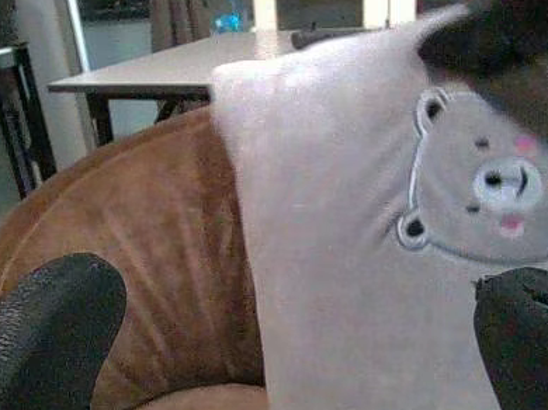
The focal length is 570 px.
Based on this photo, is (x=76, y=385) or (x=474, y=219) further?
(x=474, y=219)

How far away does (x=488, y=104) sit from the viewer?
26.8cm

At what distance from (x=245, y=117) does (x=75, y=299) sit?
10.95 inches

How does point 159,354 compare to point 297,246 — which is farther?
point 159,354

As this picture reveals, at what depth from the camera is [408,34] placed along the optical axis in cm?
29.4

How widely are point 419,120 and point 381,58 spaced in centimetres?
4.1

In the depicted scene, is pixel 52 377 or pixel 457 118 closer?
pixel 52 377

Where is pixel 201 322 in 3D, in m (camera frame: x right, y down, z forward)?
(-0.095, 0.153, 0.738)

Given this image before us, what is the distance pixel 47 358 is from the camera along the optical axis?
7.0 cm

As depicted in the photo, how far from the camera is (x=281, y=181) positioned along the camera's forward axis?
32.9 centimetres

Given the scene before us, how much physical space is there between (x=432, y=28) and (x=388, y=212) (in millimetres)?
89

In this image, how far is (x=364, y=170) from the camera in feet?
0.98

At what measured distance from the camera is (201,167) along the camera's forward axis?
74.4 cm

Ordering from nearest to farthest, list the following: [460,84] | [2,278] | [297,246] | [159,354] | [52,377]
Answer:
[52,377], [460,84], [297,246], [2,278], [159,354]

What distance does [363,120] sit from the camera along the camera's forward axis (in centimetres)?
30.0

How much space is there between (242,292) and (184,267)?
80mm

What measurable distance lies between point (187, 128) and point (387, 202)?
20.61 inches

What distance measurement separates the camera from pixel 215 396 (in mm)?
735

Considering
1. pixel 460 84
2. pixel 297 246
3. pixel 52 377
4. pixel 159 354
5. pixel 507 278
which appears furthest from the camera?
pixel 159 354

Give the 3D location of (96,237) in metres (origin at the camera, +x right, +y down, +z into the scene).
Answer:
(-0.217, 0.041, 0.690)

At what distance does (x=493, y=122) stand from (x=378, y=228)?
0.07 m

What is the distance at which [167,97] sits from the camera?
3.249ft

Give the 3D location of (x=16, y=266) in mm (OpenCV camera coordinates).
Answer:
(-298, 71, 647)
